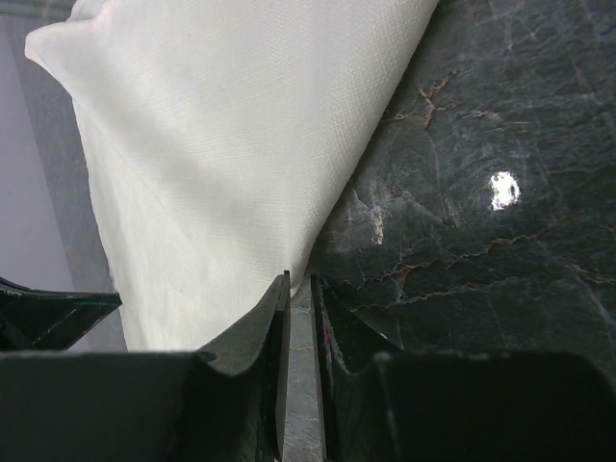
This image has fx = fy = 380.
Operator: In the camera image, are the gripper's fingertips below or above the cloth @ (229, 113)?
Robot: Below.
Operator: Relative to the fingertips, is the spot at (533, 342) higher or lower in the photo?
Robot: Lower.
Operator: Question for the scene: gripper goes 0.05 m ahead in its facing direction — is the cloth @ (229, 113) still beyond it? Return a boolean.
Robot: True
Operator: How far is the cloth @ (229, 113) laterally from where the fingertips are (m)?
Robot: Left: 0.032 m.
